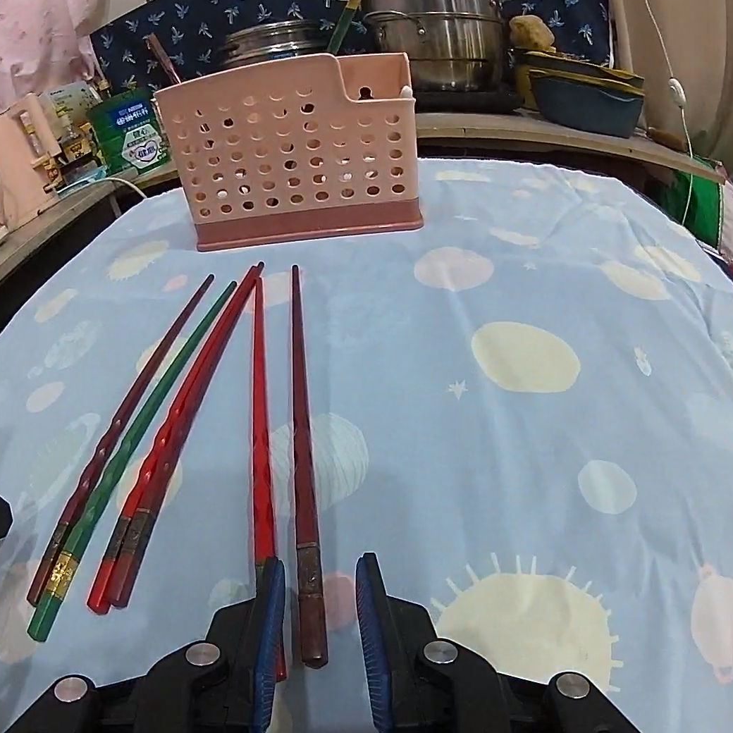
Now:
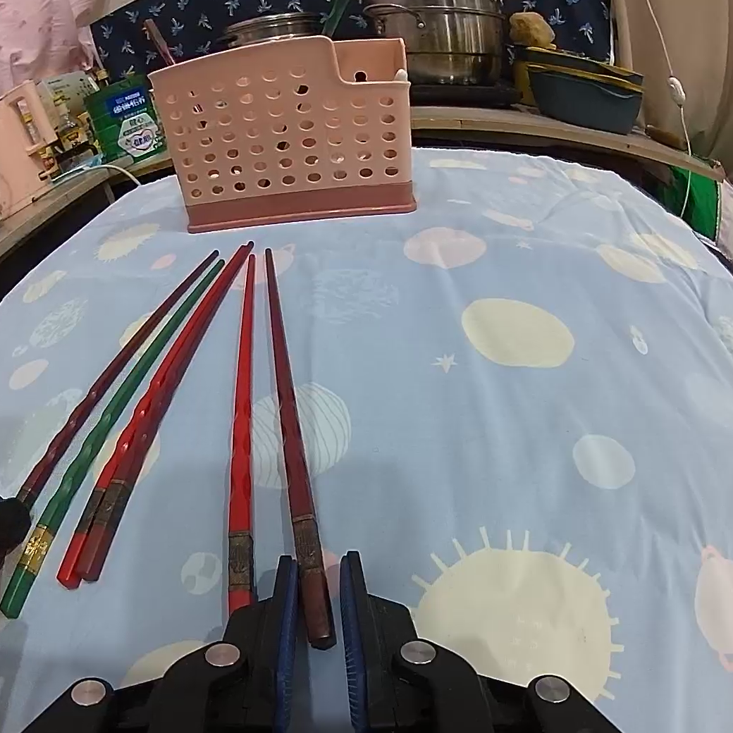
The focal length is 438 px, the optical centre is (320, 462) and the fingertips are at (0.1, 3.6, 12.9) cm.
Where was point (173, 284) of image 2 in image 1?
[185, 305]
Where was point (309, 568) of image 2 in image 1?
[308, 593]
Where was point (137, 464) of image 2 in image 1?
[160, 493]
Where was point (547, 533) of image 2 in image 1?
[554, 557]
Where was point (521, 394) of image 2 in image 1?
[529, 420]
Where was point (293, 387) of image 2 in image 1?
[308, 415]
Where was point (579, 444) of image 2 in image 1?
[584, 470]
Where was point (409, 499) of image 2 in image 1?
[424, 526]
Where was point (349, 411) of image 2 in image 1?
[366, 441]
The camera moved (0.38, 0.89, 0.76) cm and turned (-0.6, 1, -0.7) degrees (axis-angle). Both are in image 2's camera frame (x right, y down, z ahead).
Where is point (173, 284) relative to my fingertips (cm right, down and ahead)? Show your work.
Same point in image 1: (185, 305)
Lens distortion: too large to triangulate
Depth by eye ≈ 25.3 cm
Right of the camera ≈ -9.5 cm
Down from the camera ≈ -11.4 cm
From the fingertips = (right, down, depth) − fingertips = (-9.5, -11.4, 25.3) − (0.1, 3.6, 12.9) = (-9.6, -15.0, 12.4) cm
Between the fingers? no
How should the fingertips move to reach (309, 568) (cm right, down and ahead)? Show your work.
Same point in image 1: (308, 593)
Lens distortion: too large to triangulate
Depth by eye ≈ 12.4 cm
Right of the camera = (x − centre x) × depth ÷ focal length = (309 − 320) × 12.4 ÷ 438 = -0.3 cm
Down from the camera = (y − centre y) × depth ÷ focal length = (568 − 462) × 12.4 ÷ 438 = 3.0 cm
From the fingertips = (right, down, depth) − fingertips = (-0.3, 3.0, 12.4) − (0.1, 3.6, 12.9) = (-0.4, -0.6, -0.5) cm
Between the fingers? yes
